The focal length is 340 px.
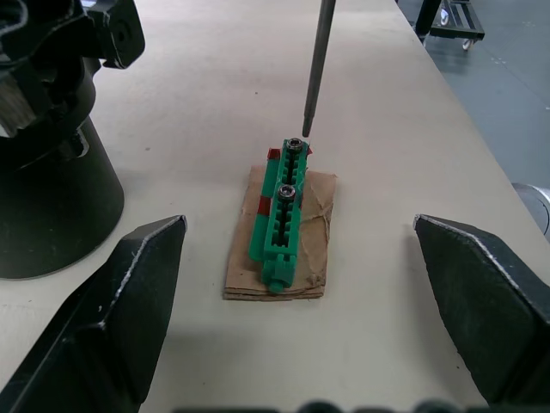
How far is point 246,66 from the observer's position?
0.579 ft

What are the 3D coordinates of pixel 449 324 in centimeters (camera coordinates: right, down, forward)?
(4.3, 3.0, 8.3)

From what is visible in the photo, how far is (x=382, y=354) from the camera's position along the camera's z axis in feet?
0.273

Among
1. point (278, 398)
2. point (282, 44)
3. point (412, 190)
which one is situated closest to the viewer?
point (278, 398)

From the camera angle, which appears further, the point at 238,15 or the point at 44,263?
the point at 238,15

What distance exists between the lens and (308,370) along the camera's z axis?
80 millimetres

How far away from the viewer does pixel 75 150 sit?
0.080 m

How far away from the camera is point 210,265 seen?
3.90 inches

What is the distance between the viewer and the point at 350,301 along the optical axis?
0.303 feet

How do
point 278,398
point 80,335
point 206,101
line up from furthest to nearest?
1. point 206,101
2. point 278,398
3. point 80,335

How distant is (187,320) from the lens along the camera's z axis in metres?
0.088

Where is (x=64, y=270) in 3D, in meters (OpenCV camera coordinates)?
(-0.061, 0.019, 0.098)

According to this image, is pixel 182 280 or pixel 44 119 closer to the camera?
pixel 44 119

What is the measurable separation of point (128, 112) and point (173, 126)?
0.93 inches

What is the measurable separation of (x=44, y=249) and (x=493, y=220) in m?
0.136

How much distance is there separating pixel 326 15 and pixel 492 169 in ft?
0.313

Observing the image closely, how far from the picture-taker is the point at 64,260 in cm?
9.6

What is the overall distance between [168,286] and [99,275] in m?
0.023

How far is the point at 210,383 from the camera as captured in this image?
7.8 cm

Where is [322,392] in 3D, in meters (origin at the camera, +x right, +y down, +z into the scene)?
(0.011, 0.043, 0.077)

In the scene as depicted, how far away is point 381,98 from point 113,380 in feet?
0.497

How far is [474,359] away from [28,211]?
10.6 cm

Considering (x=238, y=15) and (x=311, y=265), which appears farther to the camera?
(x=238, y=15)
